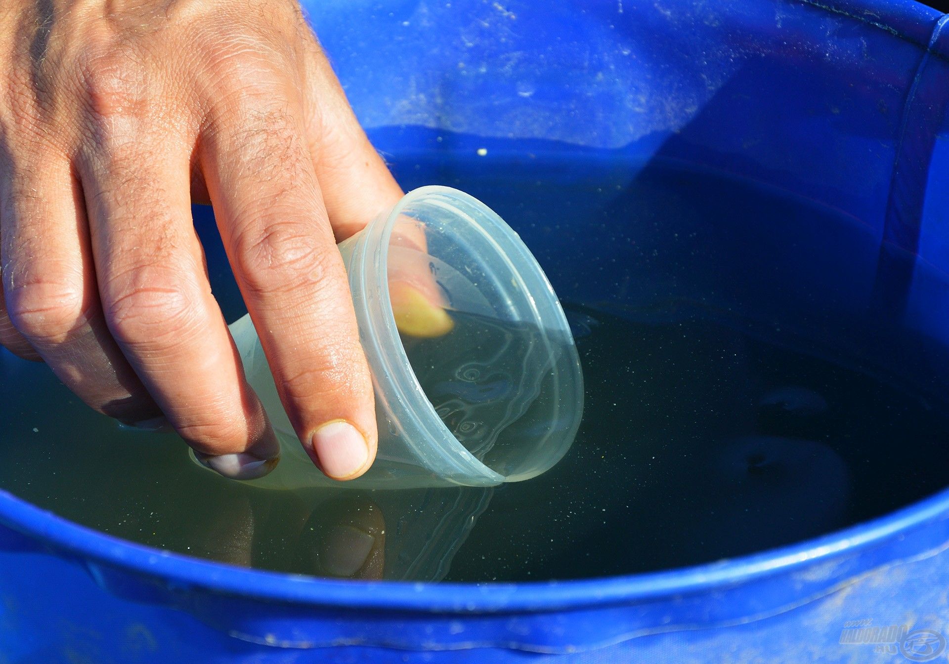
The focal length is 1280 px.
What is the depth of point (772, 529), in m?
0.244
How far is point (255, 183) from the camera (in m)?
0.228
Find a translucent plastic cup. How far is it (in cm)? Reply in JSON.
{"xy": [447, 352], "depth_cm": 28.8}
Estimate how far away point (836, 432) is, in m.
0.268
